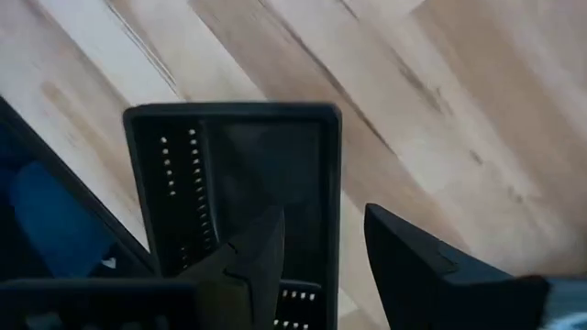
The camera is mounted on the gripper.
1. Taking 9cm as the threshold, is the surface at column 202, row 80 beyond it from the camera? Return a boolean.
True
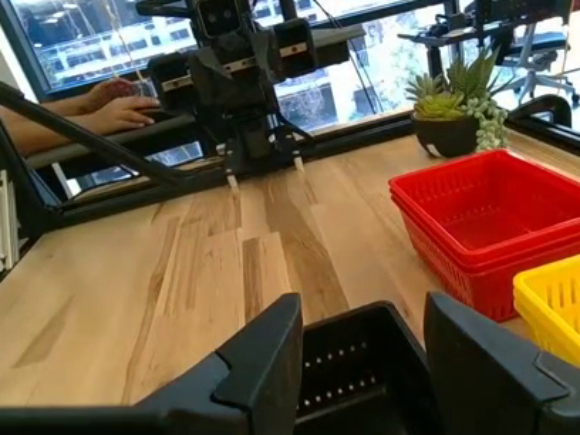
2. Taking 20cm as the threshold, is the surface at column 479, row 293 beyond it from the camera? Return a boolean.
True
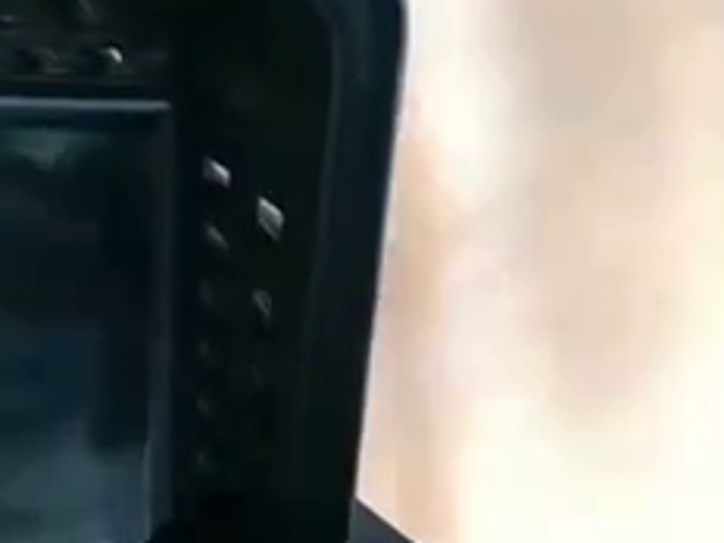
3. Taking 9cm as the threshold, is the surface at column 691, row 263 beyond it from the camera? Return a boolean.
True
